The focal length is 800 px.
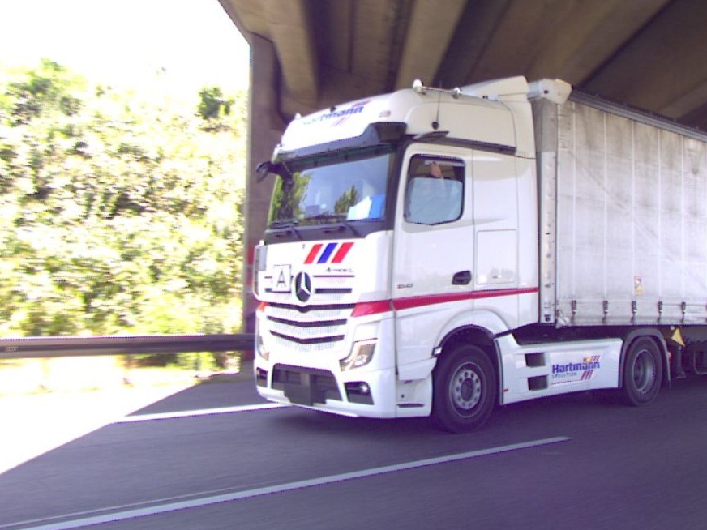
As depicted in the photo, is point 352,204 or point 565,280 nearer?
point 352,204

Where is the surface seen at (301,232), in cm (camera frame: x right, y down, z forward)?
(-62, -37, 966)

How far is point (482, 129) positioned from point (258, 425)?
4.04m

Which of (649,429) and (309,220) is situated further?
(309,220)

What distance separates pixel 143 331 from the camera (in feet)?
51.2

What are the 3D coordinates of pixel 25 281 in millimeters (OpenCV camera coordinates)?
(-6555, 333, 16248)

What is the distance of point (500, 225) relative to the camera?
363 inches

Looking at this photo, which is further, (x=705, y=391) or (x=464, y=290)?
(x=705, y=391)

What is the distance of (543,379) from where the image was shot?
33.3ft

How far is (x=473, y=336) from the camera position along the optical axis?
10.1 metres

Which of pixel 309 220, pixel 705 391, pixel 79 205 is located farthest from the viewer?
pixel 79 205

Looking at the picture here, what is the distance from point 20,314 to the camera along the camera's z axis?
14972mm

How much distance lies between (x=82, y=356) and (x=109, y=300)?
2443 millimetres

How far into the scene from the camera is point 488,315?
29.6 ft

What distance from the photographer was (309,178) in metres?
10.3

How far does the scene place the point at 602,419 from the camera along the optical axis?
31.5ft

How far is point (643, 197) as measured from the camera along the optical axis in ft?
36.5

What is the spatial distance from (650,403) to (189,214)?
570 inches

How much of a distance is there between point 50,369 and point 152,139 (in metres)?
10.8

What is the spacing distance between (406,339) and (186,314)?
8833 millimetres

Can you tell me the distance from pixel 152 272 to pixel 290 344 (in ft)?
31.5

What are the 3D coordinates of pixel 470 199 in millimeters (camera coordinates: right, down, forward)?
(1340, -716, 9197)

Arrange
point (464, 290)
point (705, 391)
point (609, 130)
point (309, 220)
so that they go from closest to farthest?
1. point (464, 290)
2. point (309, 220)
3. point (609, 130)
4. point (705, 391)
